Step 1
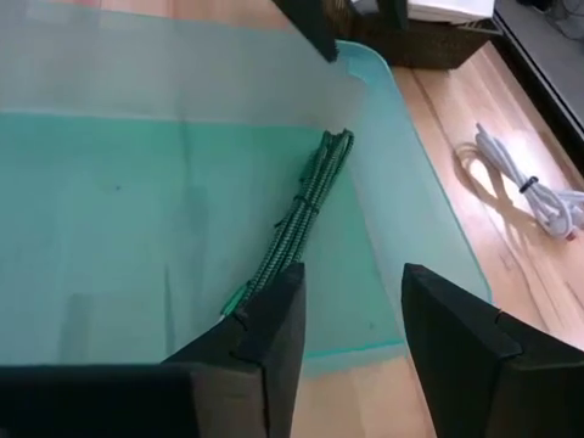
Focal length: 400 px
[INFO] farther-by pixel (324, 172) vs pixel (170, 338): 6.1 centimetres.
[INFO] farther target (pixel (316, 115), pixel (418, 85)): Pixel (418, 85).
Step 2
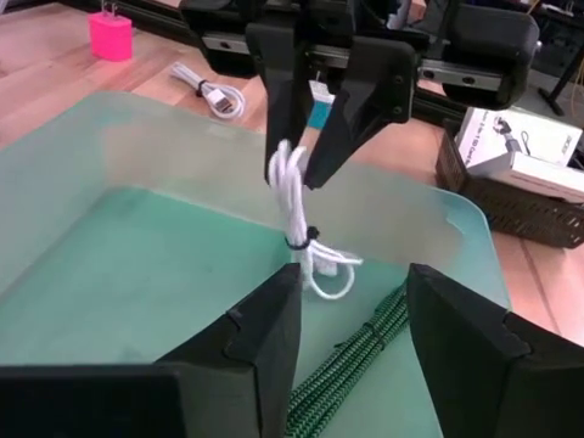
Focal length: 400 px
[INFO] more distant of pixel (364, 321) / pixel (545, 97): Pixel (545, 97).
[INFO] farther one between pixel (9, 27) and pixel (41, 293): Pixel (9, 27).
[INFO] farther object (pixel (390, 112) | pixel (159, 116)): Pixel (159, 116).
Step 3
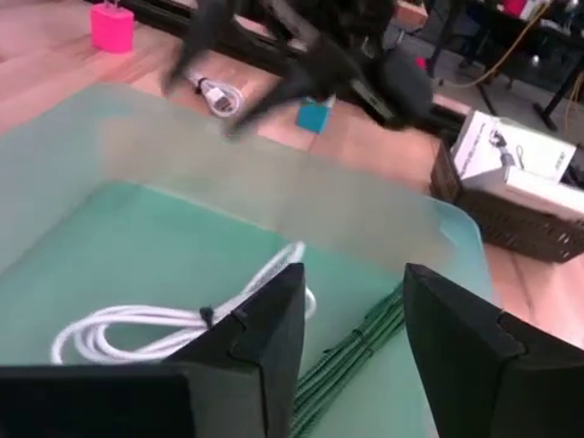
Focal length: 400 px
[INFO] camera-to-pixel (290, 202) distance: 27.9 centimetres.
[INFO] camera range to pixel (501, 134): 37.7 centimetres.
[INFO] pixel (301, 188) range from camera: 27.1 centimetres.
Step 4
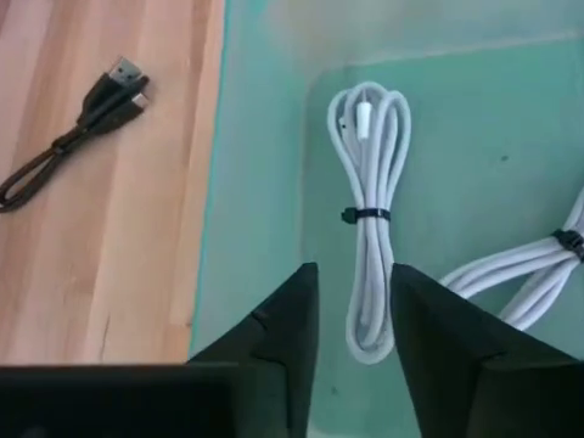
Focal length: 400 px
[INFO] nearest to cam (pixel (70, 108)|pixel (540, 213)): Pixel (540, 213).
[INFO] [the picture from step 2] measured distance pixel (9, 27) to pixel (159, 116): 31.0 centimetres.
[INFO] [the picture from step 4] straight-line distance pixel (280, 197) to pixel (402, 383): 9.5 centimetres.
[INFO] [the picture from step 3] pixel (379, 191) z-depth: 26.0 centimetres.
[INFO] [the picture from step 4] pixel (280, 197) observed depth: 18.8 centimetres.
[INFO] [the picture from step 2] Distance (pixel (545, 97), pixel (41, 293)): 430.0 centimetres.
